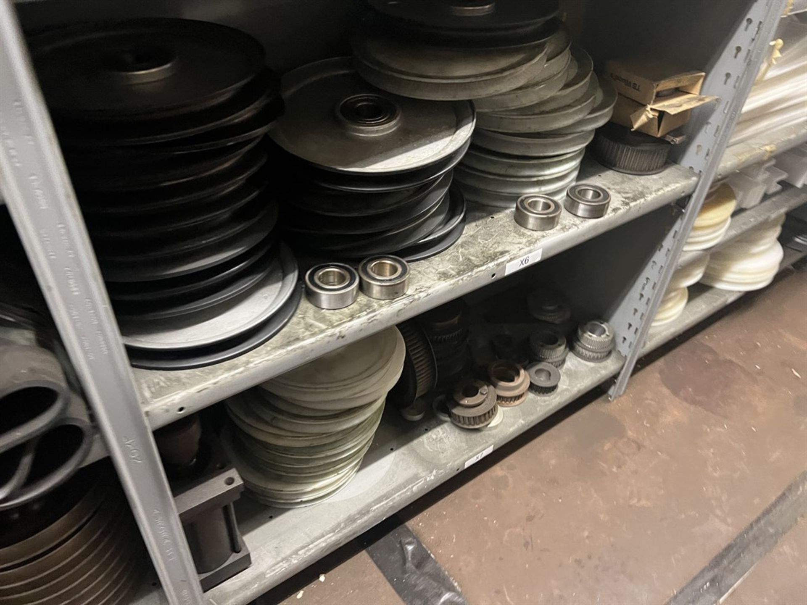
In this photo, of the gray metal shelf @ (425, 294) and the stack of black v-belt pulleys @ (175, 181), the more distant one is the gray metal shelf.
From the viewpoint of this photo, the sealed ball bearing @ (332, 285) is 95.5 cm away.
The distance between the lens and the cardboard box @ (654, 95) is 117.1 cm.
